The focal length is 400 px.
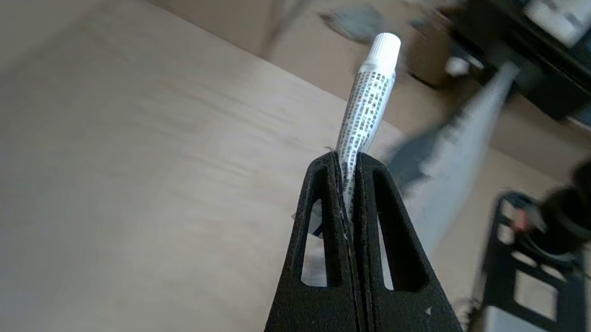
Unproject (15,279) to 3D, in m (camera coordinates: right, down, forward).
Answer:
(-0.190, 0.078, 0.273)

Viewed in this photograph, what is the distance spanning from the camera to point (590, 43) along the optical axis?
0.830ft

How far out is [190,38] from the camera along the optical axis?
429 mm

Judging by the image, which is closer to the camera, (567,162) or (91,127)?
(91,127)

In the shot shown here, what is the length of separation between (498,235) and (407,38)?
133.7 centimetres

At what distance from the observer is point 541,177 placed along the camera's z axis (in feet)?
4.874

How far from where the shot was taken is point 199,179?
0.339 metres

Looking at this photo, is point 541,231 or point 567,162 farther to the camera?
point 567,162

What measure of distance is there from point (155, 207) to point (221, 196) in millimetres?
52

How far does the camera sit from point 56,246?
294 millimetres

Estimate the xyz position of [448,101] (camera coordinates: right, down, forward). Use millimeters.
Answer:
(614, -258, 1580)

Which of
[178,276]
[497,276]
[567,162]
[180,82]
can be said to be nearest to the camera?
[178,276]

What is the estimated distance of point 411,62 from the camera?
5.181 feet

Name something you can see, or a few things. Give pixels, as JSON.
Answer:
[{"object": "white cap", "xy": [385, 50]}]

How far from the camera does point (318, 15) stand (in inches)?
65.60

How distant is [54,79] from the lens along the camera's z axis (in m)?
0.376

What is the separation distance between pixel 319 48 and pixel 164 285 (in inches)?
54.97

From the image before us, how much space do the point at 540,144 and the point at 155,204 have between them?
4.799 feet
